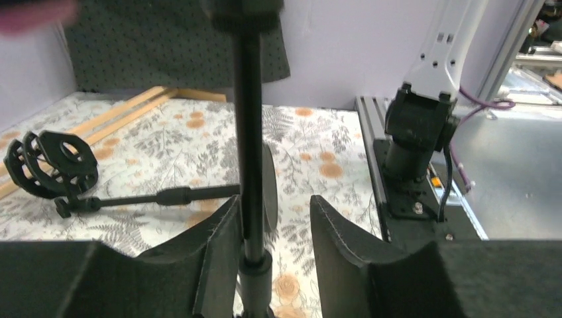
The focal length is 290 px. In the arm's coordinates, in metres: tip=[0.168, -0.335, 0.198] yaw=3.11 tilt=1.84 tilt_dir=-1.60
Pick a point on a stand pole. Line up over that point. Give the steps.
Stand pole: pixel (248, 132)
Going straight down, the gripper lands: below the image
Error right in the image ≈ -0.010 m
Error up in the image ≈ -0.020 m (as if seen from straight overhead; perspective puts the point's pixel above the landing spot)
Image right, in the arm's axes = (cos(yaw), sin(yaw)) = (cos(3.11), sin(3.11)) = (-1.000, 0.032)
Image up, in the arm's axes = (-sin(yaw), cos(yaw)) = (-0.032, -1.000)
Move = error right · image right + error up · image up = -0.010 · (-1.000, 0.032) + (-0.020) · (-0.032, -1.000) = (0.011, 0.020) m
Target = tip + move = (0.168, -0.335) + (0.011, 0.020) = (0.179, -0.315) m
Distance to move = √(0.011² + 0.020²) = 0.023 m
Lined up already (within 0.02 m)? 0.023 ≥ 0.02, so no
